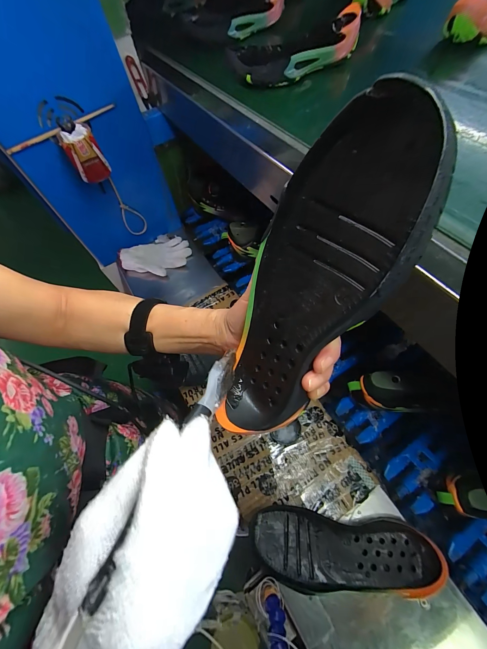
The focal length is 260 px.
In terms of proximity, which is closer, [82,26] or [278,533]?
[278,533]

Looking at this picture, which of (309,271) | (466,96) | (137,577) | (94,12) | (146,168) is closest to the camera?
(137,577)

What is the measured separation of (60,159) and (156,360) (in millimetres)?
558

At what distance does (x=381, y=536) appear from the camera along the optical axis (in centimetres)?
42.1

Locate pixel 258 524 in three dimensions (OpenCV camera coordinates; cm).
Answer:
(2.5, 33.0, 43.1)

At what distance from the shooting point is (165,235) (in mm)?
819

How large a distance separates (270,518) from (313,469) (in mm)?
115

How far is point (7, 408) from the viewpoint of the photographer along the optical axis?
0.163 metres

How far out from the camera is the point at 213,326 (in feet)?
0.877

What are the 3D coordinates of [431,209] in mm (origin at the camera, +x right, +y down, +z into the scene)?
(77, -47, 107)

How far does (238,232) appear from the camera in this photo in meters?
0.709

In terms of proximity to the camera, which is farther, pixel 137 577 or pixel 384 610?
pixel 384 610

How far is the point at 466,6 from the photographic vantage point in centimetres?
40.8

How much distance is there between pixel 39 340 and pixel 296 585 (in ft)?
1.651

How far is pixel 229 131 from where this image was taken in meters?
0.390

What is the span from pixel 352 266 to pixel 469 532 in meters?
0.593

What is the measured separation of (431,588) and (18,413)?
0.561 m

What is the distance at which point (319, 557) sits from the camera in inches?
16.52

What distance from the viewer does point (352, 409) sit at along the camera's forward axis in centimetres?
57.8

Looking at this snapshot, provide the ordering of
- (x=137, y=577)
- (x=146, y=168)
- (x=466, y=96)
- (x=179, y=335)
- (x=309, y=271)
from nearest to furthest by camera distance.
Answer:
(x=137, y=577), (x=309, y=271), (x=179, y=335), (x=466, y=96), (x=146, y=168)

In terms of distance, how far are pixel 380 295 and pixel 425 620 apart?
1.830 ft

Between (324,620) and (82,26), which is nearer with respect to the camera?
(324,620)

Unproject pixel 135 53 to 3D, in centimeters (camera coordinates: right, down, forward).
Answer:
(-22.0, -55.5, 53.4)
